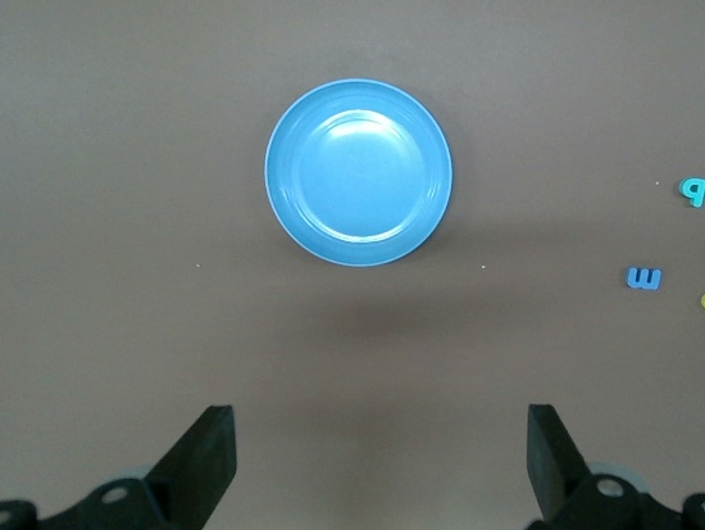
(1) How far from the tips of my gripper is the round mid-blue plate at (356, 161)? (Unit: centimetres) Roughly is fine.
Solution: 40
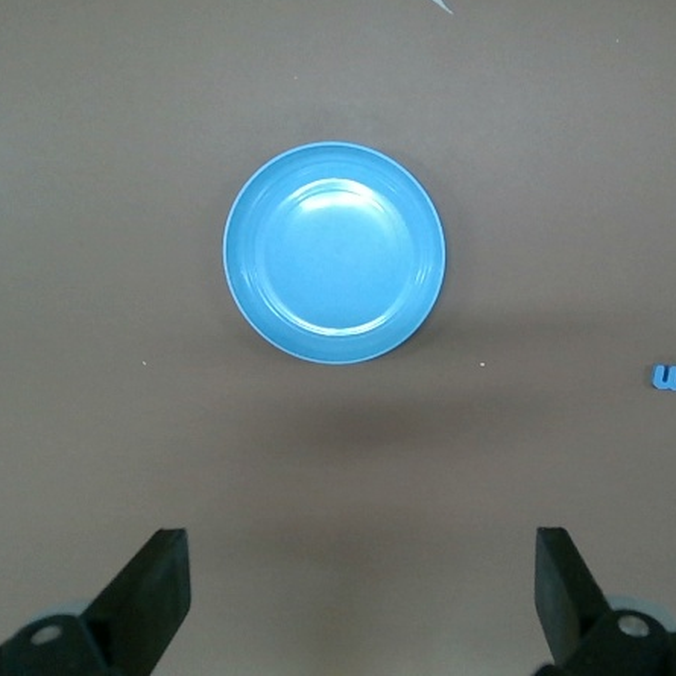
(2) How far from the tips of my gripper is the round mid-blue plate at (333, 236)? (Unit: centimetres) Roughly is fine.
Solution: 40
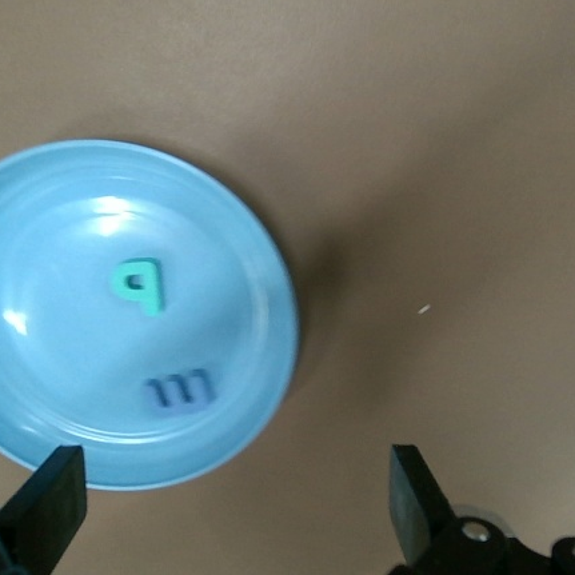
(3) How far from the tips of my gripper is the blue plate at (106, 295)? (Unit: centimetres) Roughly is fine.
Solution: 15
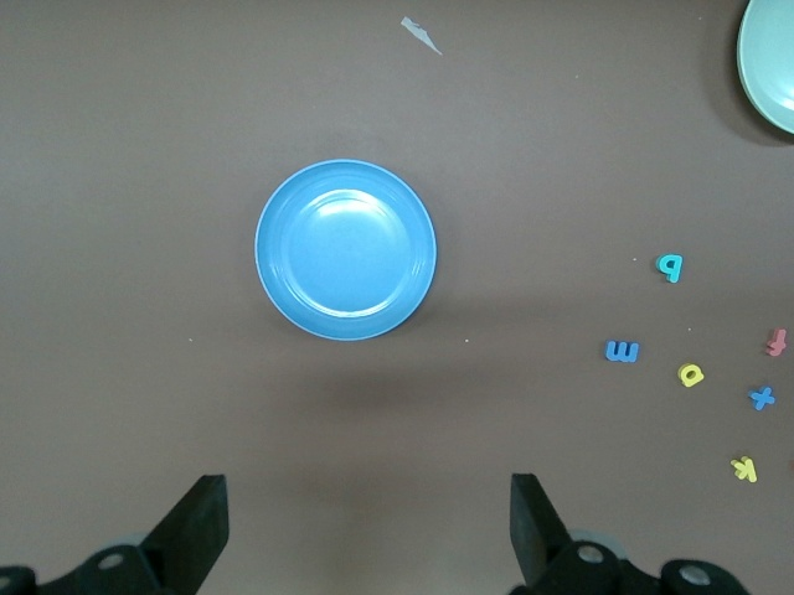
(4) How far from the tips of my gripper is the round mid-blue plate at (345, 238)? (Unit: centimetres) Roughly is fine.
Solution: 40
